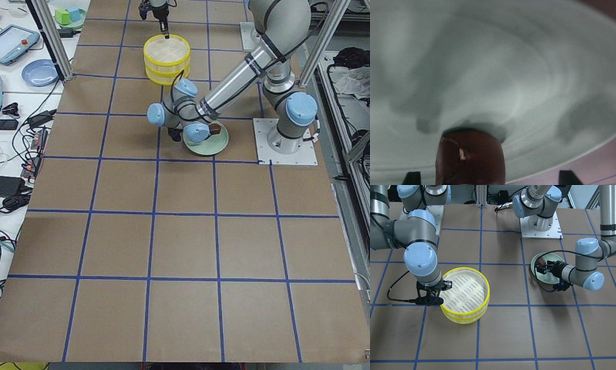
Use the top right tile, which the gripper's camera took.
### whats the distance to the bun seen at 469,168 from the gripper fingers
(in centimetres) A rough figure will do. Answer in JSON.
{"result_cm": 3}

